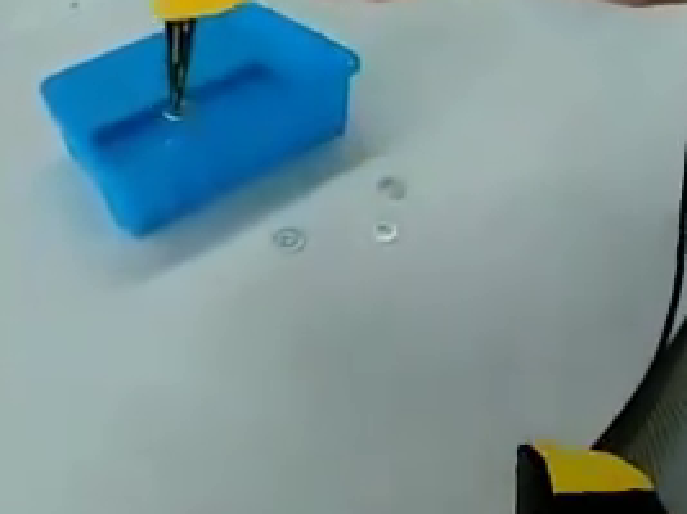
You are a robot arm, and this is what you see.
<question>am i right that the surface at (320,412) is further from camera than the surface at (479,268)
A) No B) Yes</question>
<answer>A</answer>
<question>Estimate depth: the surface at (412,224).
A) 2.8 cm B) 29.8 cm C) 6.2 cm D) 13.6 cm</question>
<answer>B</answer>
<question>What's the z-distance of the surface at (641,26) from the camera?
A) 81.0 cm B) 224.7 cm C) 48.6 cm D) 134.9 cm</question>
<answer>C</answer>
